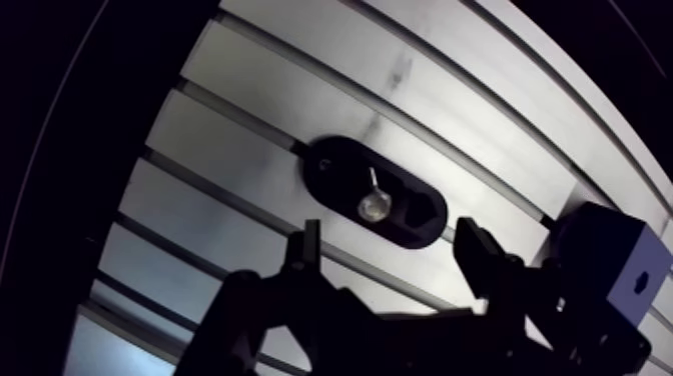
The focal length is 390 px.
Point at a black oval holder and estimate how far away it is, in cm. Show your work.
Position in the image: (335, 170)
Opposite edges: (354, 222), (389, 160)
Apparent size = √((389 − 354)² + (222 − 160)²) = 71 px
True size ≈ 4.5 cm
Distance = focal length × true size / apparent size = 390 × 4.5 / 71 = 24.7 cm
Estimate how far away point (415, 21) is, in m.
0.230
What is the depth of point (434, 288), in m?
0.271
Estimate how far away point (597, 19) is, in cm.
24.2
